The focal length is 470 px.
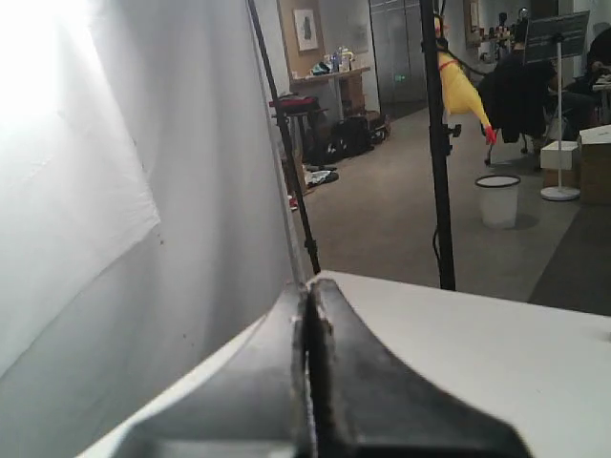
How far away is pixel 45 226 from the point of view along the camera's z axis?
885 millimetres

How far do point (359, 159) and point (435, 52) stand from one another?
4.593m

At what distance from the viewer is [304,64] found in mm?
5389

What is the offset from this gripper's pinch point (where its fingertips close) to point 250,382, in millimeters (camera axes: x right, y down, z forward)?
(-10, -6, -49)

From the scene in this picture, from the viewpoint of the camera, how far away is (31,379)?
0.911m

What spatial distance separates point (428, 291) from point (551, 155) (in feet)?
10.123

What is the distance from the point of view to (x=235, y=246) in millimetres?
1310

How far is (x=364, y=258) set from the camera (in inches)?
120.76

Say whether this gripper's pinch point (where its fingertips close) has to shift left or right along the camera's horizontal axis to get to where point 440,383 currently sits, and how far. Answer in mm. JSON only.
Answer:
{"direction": "right", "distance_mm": 202}

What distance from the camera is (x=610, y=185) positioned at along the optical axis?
3.242m

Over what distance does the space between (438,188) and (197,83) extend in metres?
0.670

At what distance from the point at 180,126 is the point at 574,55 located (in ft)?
10.431

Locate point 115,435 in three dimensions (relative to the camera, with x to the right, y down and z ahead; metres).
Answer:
(-0.287, 0.348, 0.725)

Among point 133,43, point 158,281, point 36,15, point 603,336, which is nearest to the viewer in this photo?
point 603,336

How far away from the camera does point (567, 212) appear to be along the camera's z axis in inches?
127.70

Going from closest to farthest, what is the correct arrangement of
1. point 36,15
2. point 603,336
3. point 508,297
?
1. point 603,336
2. point 36,15
3. point 508,297

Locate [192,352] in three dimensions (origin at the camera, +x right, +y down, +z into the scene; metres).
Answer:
(-0.288, 0.375, 1.219)

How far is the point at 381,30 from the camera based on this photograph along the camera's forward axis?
18.433ft

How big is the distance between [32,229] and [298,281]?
863mm

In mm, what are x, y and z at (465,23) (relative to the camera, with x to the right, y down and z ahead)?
(1790, -2043, 5254)

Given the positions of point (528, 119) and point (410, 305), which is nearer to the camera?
point (410, 305)

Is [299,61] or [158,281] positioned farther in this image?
[299,61]

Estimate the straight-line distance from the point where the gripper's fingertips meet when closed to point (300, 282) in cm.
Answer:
145.8

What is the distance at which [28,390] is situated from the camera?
2.977 ft

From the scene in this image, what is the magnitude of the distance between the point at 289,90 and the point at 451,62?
4.341m

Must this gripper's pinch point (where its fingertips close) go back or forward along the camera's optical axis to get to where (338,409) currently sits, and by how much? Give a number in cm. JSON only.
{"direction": "back", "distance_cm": 5.7}
